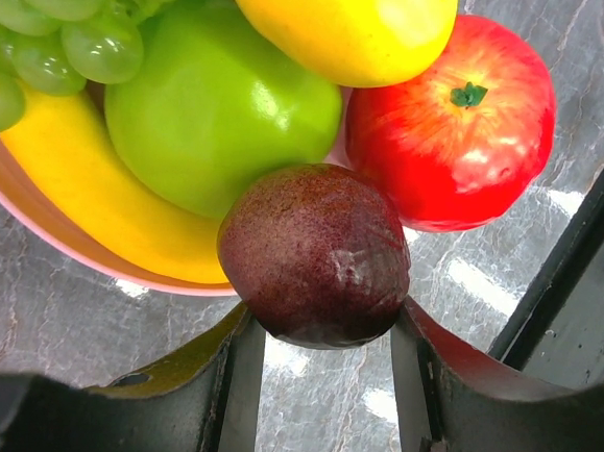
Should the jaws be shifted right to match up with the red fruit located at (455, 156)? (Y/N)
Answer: Y
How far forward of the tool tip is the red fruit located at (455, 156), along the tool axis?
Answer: About 2.5 centimeters, forward only.
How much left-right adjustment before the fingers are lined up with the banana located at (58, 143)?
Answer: 9.2 centimeters left.
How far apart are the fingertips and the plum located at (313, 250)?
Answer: Around 5.0 centimeters, I'd say.
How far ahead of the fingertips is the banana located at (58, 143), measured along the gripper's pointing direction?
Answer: Around 3.6 centimeters forward.
